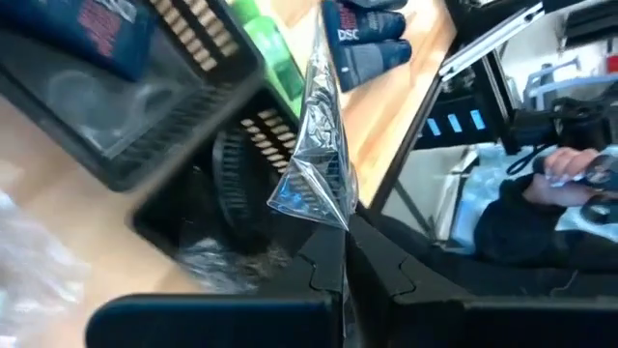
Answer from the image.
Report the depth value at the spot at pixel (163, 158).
Depth: 150 mm.
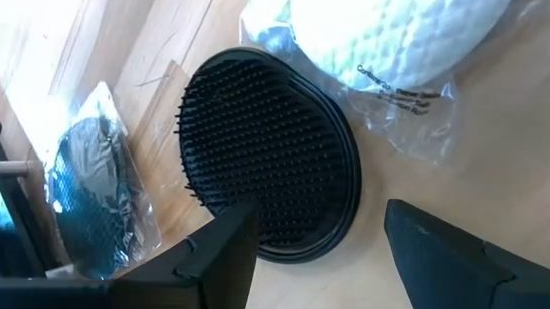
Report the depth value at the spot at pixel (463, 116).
Depth: 89 mm.
